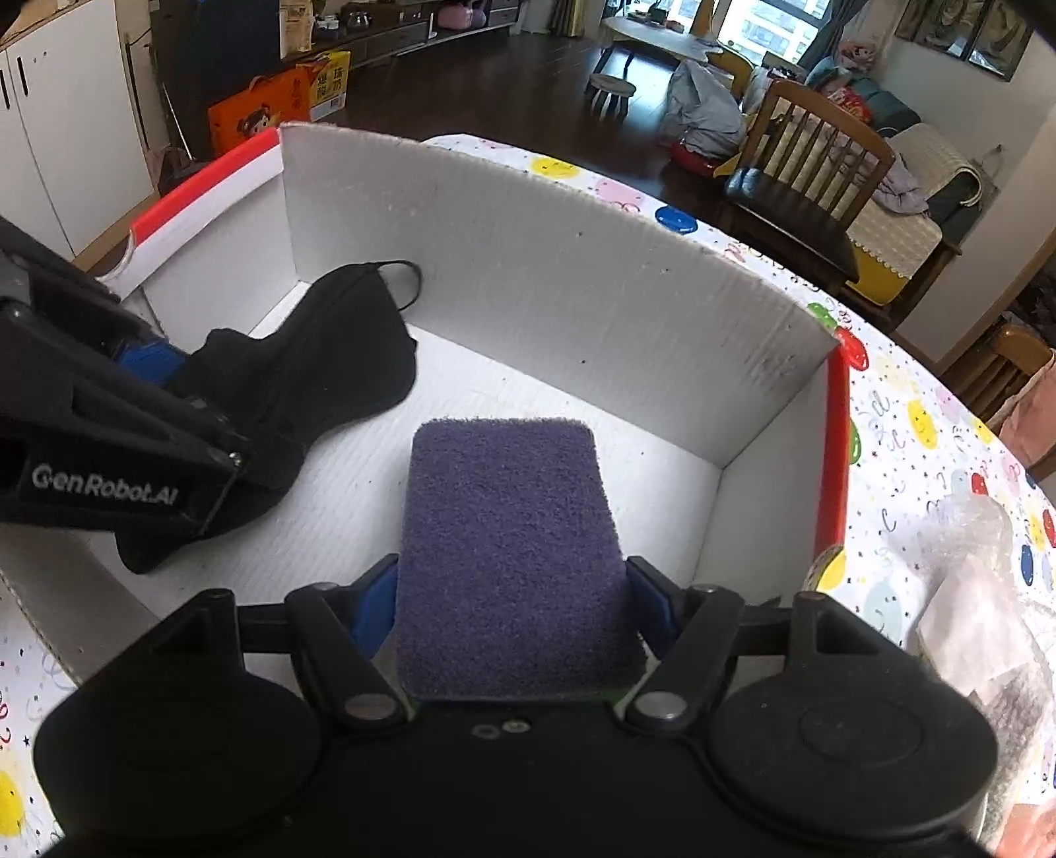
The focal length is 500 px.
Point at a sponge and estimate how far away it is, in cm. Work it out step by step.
Position in the image: (509, 555)
Endpoints: (399, 560), (623, 559)
Size in pixels = √((623 − 399)² + (560 − 559)²) = 224 px
Actual size ≈ 6.3 cm
Distance = focal length × actual size ÷ size in pixels = 500 × 6.3 ÷ 224 = 14.1 cm
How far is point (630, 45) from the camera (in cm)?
202.7
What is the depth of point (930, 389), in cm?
33.4
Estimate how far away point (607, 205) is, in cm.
16.9
